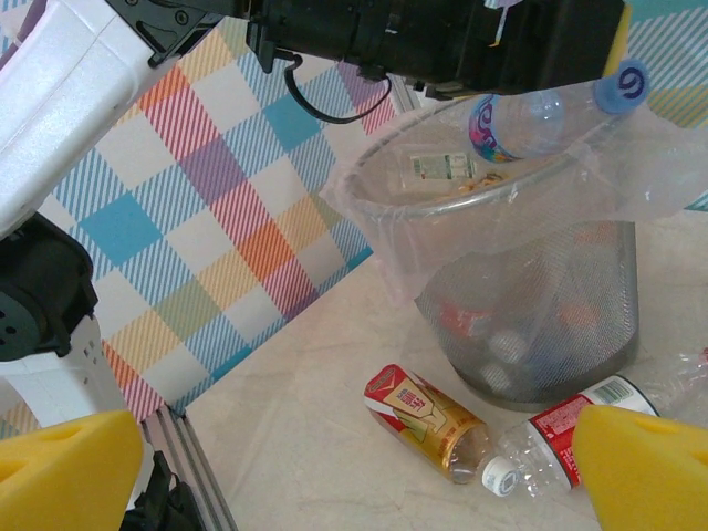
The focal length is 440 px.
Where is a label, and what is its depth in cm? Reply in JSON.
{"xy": [424, 415], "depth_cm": 43.7}
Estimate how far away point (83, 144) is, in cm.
26.2
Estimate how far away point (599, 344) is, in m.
0.400
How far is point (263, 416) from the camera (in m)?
0.639
